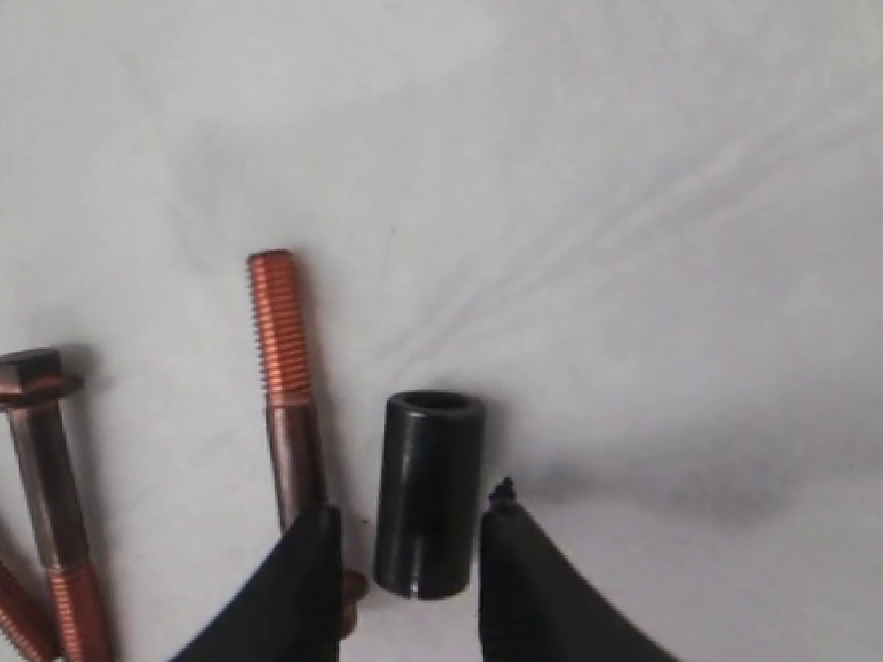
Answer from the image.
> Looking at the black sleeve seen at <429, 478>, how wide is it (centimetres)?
approx. 1.8cm
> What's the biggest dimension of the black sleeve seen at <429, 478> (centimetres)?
approx. 3.7cm
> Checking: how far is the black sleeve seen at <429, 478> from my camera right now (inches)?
approx. 5.4in
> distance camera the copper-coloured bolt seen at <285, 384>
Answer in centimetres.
approx. 14.9cm
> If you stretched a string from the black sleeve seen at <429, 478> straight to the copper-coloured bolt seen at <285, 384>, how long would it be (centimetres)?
approx. 3.4cm
